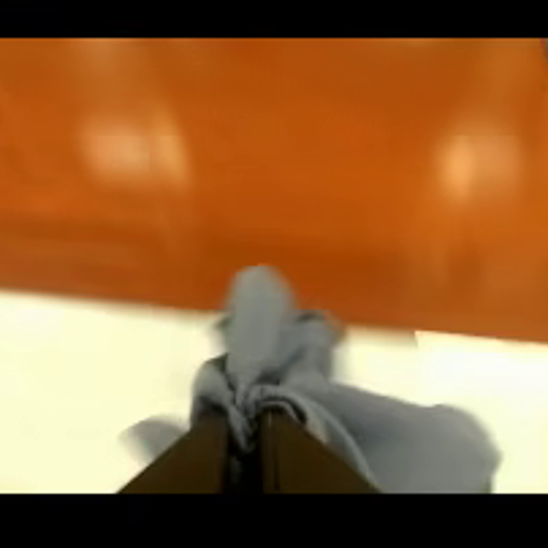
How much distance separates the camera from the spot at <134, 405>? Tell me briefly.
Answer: Around 65.3 cm.
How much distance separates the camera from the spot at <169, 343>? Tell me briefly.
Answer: Around 69.0 cm.
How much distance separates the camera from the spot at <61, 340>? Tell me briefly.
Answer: Around 69.6 cm.
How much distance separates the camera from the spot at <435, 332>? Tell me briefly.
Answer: Around 69.2 cm.
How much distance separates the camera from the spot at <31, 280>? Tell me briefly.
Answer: Around 73.6 cm.
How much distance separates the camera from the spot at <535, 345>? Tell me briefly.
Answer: Around 67.9 cm.
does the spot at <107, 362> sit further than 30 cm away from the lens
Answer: yes
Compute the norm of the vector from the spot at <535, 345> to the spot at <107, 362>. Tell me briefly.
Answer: That's roughly 46.5 cm.
